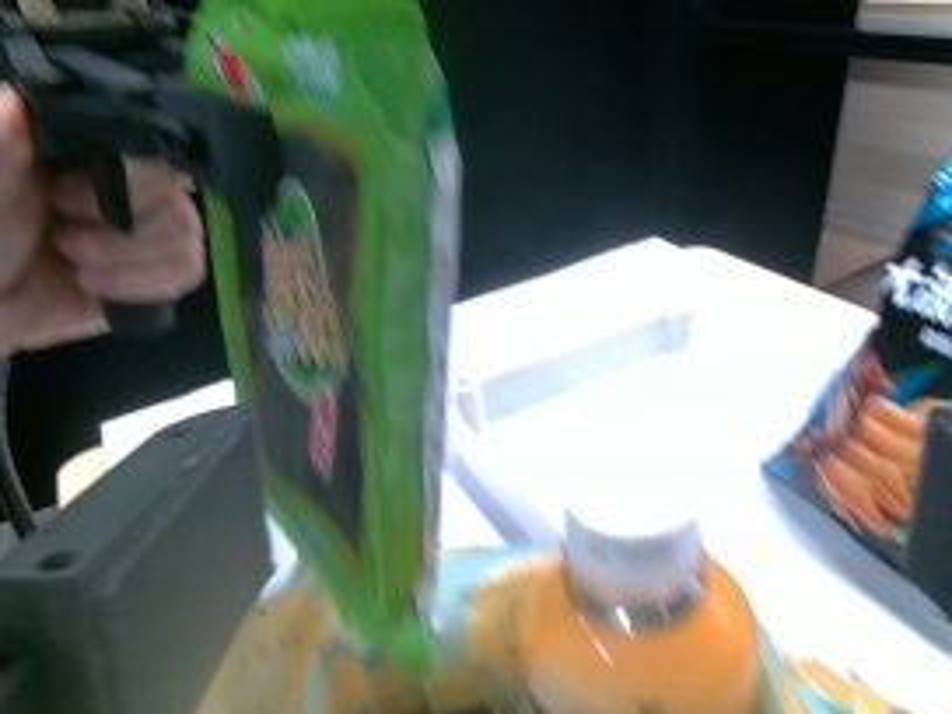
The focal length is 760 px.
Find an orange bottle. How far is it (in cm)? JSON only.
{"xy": [638, 628], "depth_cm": 17.1}
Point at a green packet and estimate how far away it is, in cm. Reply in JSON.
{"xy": [351, 253], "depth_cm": 14.9}
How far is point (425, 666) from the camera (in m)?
0.217
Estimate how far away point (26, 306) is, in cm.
27.9
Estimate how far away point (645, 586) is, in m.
0.167
